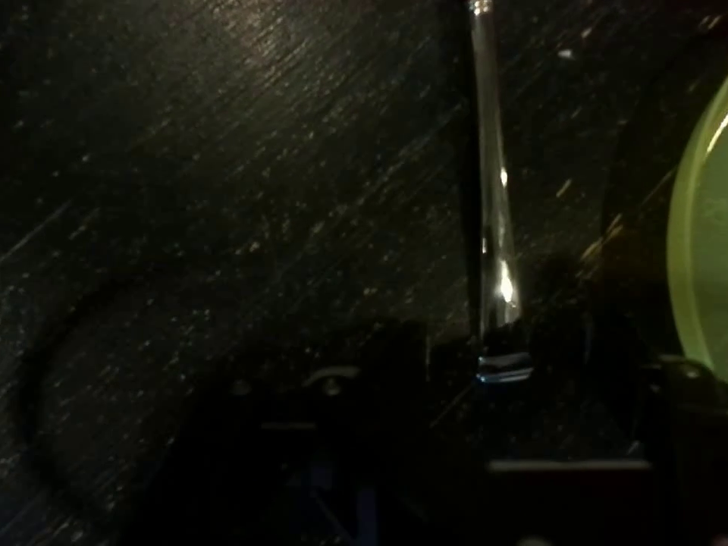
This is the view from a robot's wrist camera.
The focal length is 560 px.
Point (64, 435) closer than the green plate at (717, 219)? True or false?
True
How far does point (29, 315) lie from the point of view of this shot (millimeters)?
151 millimeters
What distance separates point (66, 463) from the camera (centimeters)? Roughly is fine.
15 centimeters
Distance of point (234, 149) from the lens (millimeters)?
159 millimeters
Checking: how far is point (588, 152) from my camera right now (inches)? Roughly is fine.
7 inches
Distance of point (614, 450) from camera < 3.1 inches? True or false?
False
